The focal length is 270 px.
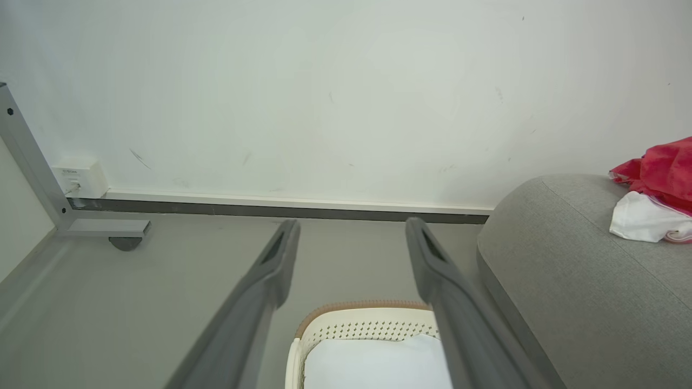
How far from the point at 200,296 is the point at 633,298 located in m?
0.782

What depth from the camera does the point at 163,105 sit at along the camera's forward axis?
0.603m

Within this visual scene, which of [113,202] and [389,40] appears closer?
[389,40]

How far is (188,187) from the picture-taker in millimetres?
739

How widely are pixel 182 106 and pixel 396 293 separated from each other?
692mm

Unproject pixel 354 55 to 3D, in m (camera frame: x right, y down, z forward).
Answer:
(0.016, -0.339, 0.590)

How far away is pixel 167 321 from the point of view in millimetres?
531

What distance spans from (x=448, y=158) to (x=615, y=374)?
58.2cm

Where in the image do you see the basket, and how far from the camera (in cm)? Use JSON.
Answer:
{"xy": [357, 312], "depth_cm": 45.5}

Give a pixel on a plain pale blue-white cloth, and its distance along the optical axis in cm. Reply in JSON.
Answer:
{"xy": [373, 362], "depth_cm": 46.3}

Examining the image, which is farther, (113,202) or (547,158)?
(547,158)

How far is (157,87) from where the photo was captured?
1.902ft

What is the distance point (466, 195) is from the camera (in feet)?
2.890

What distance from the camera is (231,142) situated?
67.6 centimetres

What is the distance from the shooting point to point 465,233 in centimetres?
90.7

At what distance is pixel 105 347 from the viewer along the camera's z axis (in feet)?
1.549

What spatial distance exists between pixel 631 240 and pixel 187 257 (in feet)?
2.960

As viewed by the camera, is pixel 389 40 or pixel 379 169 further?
pixel 379 169

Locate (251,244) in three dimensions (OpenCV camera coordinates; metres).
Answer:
(-0.268, 0.108, 0.730)
